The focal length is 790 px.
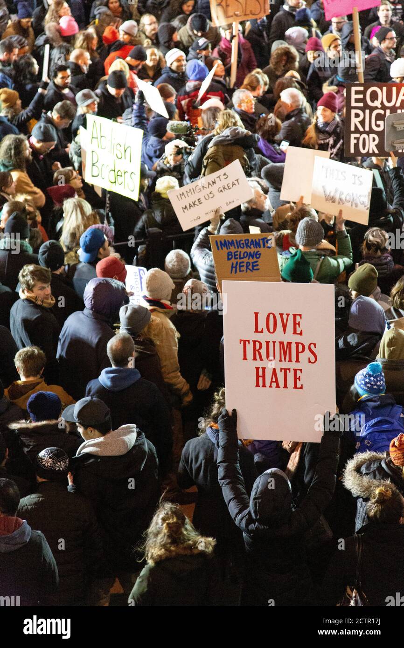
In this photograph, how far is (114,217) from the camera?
7668mm

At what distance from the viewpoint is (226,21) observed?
9.34 metres

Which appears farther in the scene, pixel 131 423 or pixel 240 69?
pixel 240 69

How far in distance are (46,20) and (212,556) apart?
989cm

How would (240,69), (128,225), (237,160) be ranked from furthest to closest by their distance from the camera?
(240,69)
(128,225)
(237,160)

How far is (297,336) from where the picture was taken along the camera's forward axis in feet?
12.3

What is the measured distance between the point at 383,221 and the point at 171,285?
2.35 m

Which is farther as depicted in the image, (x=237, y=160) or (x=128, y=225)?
(x=128, y=225)

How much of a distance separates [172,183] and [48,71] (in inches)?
191

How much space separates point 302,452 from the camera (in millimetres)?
4004

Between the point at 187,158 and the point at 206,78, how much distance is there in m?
1.25

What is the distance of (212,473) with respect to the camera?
4.02m

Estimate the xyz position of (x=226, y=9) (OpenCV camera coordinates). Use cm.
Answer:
(29, -367, 926)

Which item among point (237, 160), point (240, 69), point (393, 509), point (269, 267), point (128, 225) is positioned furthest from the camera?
point (240, 69)

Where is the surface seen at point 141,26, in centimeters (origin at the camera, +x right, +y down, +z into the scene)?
(-89, -440, 1176)

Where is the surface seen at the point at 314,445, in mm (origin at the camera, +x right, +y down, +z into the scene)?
(551, 594, 3883)

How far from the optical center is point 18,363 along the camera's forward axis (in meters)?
4.71

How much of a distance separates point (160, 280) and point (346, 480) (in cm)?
202

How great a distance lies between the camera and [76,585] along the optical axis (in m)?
3.79

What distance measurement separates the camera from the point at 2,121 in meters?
8.51

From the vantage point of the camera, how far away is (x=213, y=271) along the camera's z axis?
6020 millimetres

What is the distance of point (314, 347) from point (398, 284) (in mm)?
1885

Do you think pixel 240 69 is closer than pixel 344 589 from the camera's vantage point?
No
